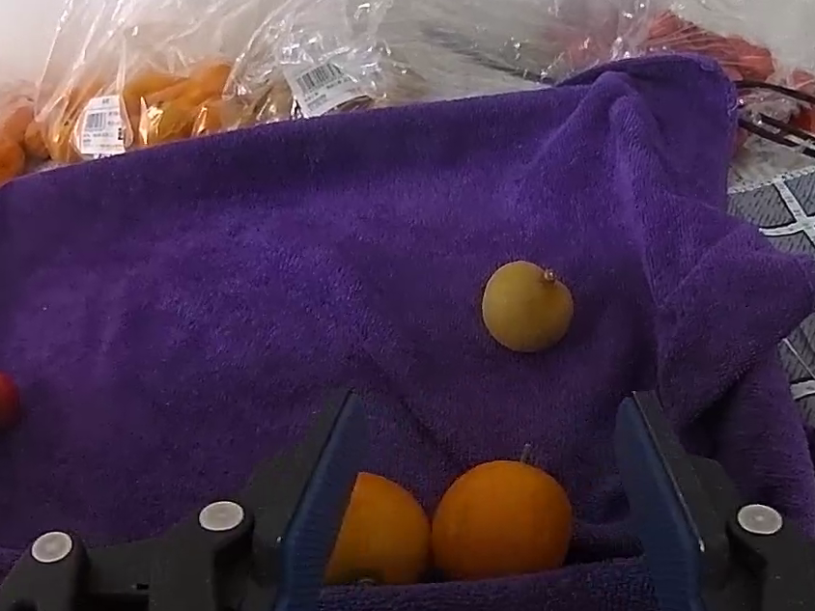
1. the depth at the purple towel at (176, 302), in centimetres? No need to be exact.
That's 21 cm.
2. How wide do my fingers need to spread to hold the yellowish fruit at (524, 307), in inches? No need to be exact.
1 in or so.
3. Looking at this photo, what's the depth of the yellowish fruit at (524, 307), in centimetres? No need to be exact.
Depth: 17 cm.
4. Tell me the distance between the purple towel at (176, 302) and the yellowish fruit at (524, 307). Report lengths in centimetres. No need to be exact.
About 14 cm apart.
